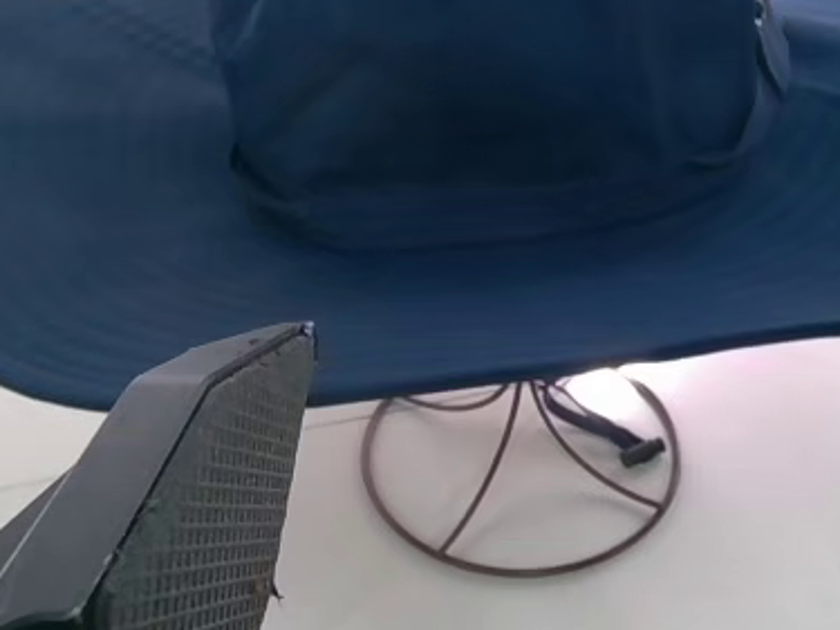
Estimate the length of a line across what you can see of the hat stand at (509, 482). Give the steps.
Real size ≈ 14.6 cm
Opposite edges: (369, 500), (678, 461)
Apparent size = √((678 − 369)² + (500 − 461)²) = 311 px
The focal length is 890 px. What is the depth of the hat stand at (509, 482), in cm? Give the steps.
Depth = focal length × real size ÷ apparent size = 890 × 14.6 ÷ 311 = 41.8 cm
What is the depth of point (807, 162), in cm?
26.9
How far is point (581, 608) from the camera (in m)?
0.36
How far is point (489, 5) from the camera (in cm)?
22.1
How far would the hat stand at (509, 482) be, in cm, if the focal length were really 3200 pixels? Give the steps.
Depth = focal length × real size ÷ apparent size = 3200 × 14.6 ÷ 311 = 150.2 cm
